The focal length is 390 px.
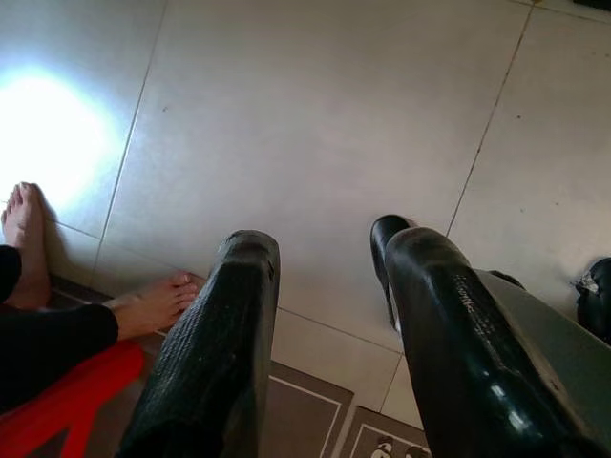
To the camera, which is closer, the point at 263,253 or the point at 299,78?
the point at 263,253

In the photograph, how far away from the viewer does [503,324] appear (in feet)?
0.202

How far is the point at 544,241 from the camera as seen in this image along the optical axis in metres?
0.592

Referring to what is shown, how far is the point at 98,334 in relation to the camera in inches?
21.88

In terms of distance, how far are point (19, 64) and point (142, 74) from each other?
249mm

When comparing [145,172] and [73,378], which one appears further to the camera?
[145,172]

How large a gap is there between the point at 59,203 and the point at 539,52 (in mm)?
861

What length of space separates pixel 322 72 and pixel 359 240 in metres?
0.276

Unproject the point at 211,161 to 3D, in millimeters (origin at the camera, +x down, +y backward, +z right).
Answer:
(-116, -675, -170)

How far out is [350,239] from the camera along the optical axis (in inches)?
25.02

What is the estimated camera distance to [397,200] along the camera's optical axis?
61.6 centimetres

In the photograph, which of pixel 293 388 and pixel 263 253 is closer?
pixel 263 253

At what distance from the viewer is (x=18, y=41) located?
2.368 feet

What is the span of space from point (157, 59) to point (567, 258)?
750 mm

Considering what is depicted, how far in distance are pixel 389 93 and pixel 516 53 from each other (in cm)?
19.2

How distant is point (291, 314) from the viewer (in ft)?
2.180

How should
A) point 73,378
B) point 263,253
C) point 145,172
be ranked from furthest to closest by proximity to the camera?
point 145,172
point 73,378
point 263,253

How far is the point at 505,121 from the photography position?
587 mm

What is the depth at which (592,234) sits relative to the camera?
585 mm

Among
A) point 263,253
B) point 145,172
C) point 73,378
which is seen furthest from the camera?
point 145,172

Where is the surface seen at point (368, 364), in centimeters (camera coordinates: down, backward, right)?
(22.7, -65.1, 10.0)

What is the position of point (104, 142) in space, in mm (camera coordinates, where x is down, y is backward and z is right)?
(-158, -712, -377)

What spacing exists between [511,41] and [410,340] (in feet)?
2.086
